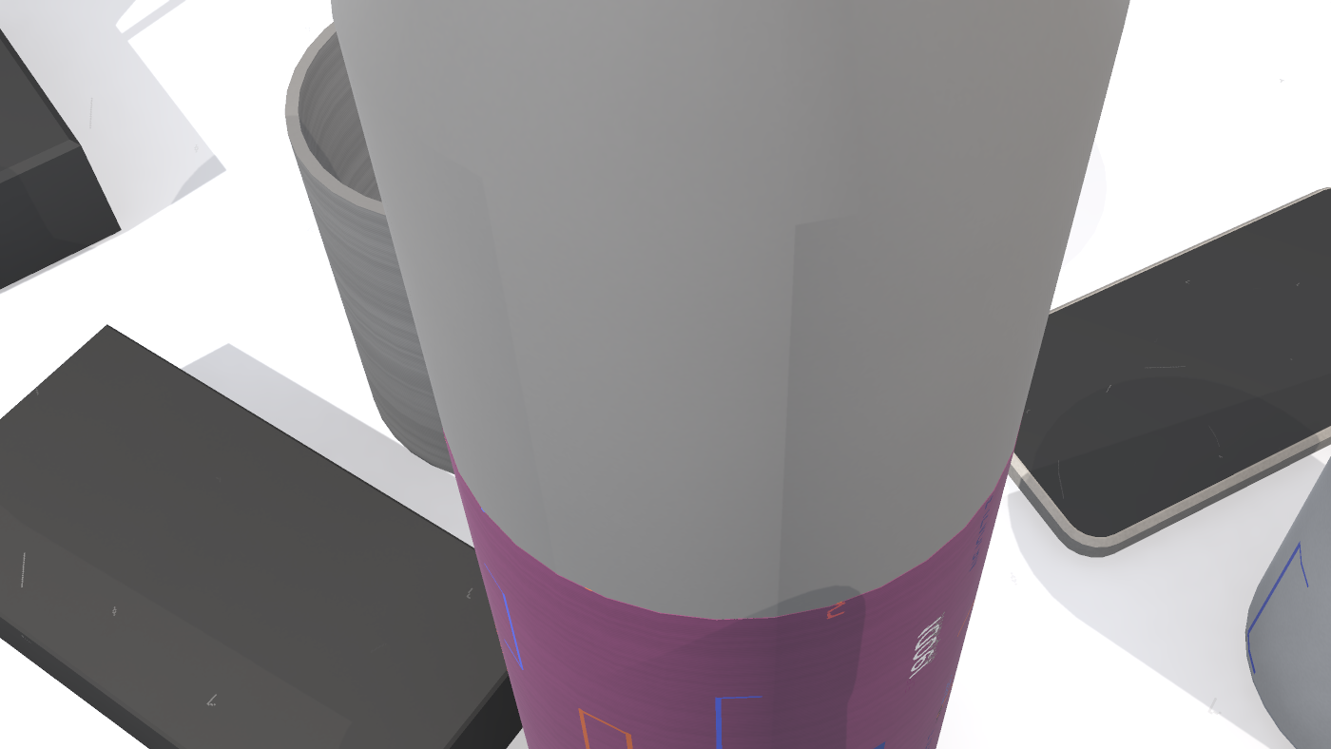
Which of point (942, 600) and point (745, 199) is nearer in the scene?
point (745, 199)

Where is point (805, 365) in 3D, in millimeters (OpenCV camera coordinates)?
(15, -1, 160)

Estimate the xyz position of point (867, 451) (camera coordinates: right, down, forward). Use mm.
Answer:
(23, 9, 177)

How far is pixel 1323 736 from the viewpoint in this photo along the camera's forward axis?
33.5cm

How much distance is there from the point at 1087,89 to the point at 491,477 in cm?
9.2

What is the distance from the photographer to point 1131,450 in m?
0.392

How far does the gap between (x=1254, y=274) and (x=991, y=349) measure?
282mm

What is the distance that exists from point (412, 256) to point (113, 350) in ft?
0.816

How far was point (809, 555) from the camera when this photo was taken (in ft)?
0.631

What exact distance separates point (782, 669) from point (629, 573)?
1.27 inches

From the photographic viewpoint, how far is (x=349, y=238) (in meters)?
0.340

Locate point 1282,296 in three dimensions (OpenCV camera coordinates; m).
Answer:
(0.170, -0.022, 0.421)

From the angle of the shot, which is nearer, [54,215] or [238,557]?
[238,557]

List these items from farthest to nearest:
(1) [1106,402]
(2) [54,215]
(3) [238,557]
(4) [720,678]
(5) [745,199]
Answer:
(2) [54,215] > (1) [1106,402] > (3) [238,557] > (4) [720,678] > (5) [745,199]

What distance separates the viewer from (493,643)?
1.122ft

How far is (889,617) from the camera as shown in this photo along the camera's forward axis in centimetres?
21.5

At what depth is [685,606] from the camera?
20.2cm

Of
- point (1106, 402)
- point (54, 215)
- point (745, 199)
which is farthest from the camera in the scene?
point (54, 215)

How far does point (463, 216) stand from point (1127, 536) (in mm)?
267

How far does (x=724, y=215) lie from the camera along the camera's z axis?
14.1 cm

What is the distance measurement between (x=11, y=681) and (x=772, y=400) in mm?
280

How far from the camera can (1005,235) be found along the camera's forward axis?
15.8cm
